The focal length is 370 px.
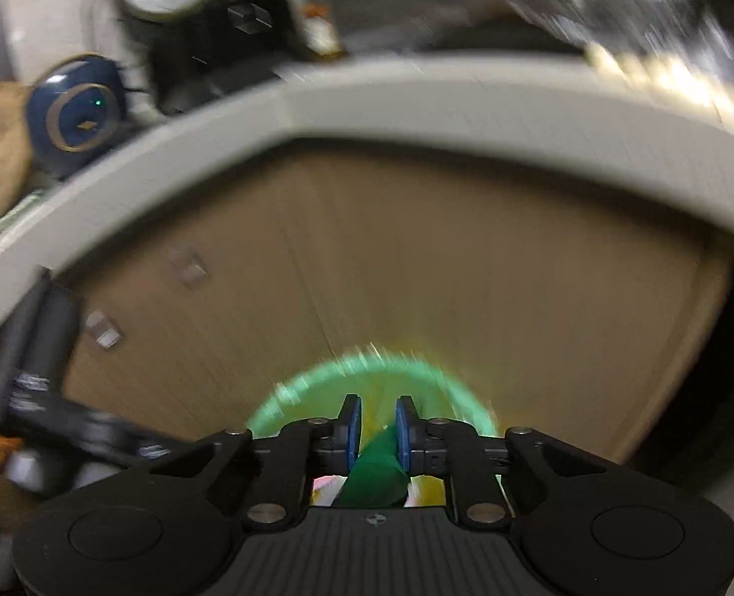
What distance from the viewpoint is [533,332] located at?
0.319 m

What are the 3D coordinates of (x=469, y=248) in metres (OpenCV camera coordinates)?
(0.092, -0.045, 0.322)

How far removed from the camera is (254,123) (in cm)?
32.7

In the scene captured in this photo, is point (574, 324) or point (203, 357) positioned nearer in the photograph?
point (574, 324)

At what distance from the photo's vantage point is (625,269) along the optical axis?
0.221 metres

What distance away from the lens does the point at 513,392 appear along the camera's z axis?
0.387 m

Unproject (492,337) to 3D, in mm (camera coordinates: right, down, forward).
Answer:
(128, 39, 365)

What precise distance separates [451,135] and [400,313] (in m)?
0.252

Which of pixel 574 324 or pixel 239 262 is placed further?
pixel 239 262

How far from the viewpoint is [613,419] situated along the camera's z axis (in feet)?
0.969

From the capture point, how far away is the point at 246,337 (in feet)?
1.474

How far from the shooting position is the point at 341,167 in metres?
0.375

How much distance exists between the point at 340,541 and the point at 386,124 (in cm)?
29.8

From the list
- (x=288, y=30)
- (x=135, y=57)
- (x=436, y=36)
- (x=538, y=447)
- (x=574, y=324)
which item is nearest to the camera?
(x=538, y=447)

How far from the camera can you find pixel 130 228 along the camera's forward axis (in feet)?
0.968

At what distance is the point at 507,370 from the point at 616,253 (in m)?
0.190

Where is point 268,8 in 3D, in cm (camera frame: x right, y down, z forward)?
(-15.8, -45.7, 43.8)

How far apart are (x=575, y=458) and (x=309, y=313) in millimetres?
453

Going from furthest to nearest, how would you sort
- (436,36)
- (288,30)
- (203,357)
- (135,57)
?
1. (135,57)
2. (288,30)
3. (203,357)
4. (436,36)

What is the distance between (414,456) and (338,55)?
24.67 inches

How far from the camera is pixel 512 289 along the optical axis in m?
0.311

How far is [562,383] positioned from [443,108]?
27.5 centimetres

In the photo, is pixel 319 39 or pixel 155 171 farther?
pixel 319 39
